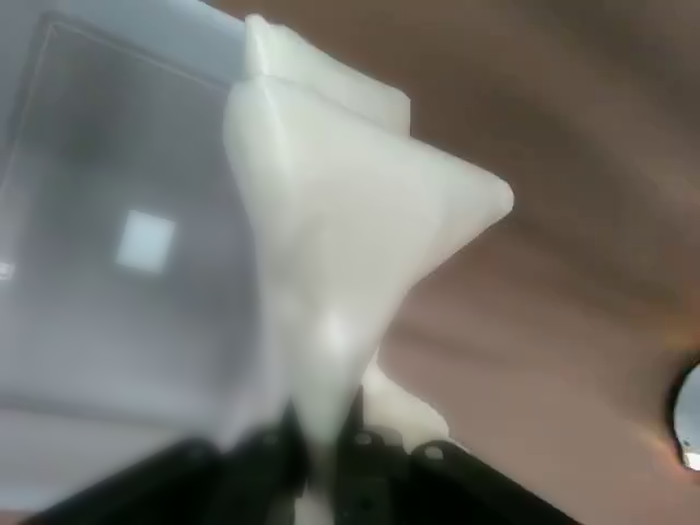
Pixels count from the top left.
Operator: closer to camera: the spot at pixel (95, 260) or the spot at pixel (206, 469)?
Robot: The spot at pixel (206, 469)
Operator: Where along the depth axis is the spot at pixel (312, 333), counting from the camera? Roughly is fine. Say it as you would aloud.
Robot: Thirteen centimetres
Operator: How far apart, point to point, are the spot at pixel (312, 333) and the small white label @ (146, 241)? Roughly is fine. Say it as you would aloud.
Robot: Twenty-seven centimetres
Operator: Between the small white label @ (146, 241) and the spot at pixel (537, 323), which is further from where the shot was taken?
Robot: The spot at pixel (537, 323)
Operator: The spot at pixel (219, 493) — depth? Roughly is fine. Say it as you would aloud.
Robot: Eight centimetres
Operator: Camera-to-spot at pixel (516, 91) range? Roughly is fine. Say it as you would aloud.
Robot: Forty-four centimetres
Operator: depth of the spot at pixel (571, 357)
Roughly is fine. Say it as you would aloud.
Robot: Fifty-one centimetres
